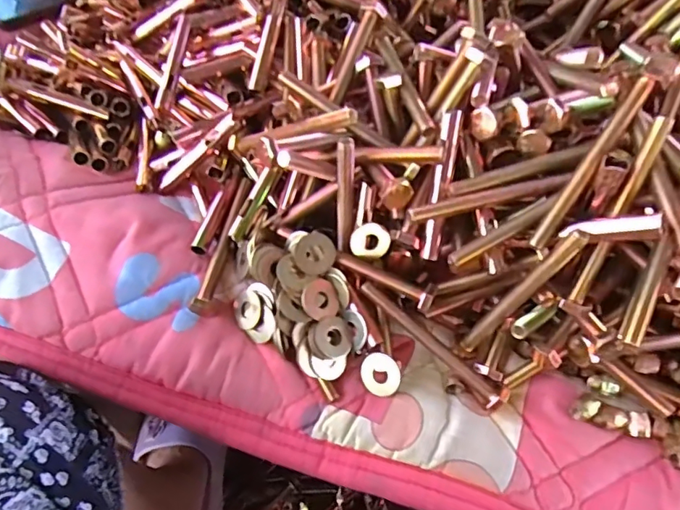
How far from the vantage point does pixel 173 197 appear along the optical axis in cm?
37.0

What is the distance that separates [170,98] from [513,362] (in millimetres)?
304

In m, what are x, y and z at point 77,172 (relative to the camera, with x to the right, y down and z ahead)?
(-0.192, -0.060, 0.360)

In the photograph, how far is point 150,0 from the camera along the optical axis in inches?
17.69

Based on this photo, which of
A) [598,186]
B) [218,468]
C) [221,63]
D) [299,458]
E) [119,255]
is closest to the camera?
[598,186]

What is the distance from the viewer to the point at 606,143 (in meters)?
0.26

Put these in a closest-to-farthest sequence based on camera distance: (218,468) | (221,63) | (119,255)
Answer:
(119,255)
(221,63)
(218,468)

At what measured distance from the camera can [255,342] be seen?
0.31 metres

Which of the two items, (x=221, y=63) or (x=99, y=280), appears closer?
(x=99, y=280)

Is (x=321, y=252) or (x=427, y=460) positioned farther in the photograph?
(x=321, y=252)

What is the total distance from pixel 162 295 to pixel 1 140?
0.18m

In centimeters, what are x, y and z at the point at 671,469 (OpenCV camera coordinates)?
(18.1, 11.8, 28.8)

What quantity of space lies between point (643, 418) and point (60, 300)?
0.35 m

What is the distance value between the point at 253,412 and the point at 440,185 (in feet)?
0.56

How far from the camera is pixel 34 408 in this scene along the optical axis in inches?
10.35

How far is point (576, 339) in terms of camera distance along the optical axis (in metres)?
0.29

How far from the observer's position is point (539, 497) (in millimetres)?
279

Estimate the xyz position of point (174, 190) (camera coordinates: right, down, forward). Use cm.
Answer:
(-12.2, -4.8, 36.9)

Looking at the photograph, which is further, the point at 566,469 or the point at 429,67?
the point at 429,67

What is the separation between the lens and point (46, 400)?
0.28 metres

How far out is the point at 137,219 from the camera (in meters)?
0.34

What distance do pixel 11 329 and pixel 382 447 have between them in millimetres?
238

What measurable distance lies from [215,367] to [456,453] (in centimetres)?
14.5
